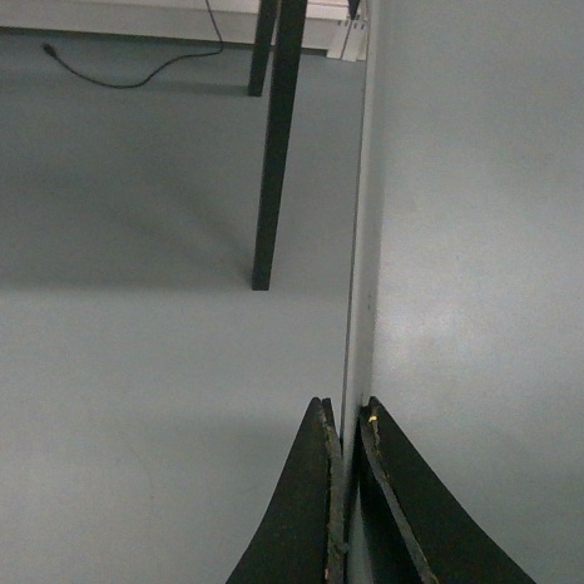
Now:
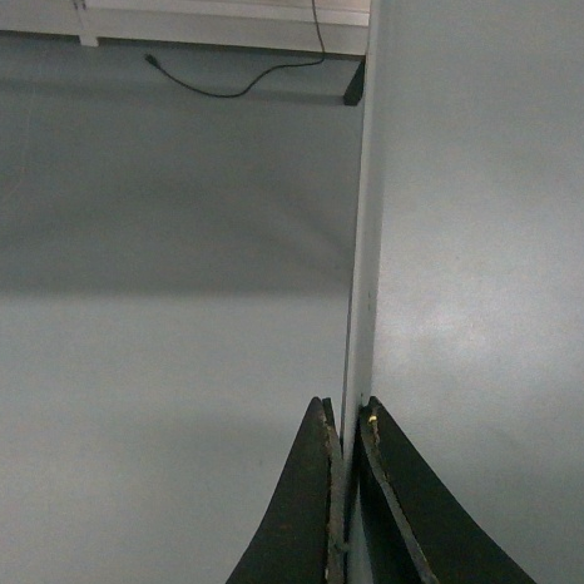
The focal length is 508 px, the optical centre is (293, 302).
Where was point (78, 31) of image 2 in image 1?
out of view
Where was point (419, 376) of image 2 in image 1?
moved
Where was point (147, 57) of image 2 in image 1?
[45, 46]
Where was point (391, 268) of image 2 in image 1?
moved
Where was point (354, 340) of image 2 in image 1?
on the gripper
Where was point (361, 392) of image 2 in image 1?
on the gripper
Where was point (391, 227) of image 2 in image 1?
moved
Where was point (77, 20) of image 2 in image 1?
out of view
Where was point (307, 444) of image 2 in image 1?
on the gripper
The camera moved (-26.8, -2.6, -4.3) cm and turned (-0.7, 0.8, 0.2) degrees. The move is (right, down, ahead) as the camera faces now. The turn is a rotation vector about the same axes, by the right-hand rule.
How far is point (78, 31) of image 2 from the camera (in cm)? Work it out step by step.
Match in image 1: out of view, so can't triangulate
Depth by eye ≈ 123.7 cm
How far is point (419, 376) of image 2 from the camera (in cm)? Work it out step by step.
Match in image 1: it moved, so can't triangulate
Depth by eye ≈ 10.7 cm
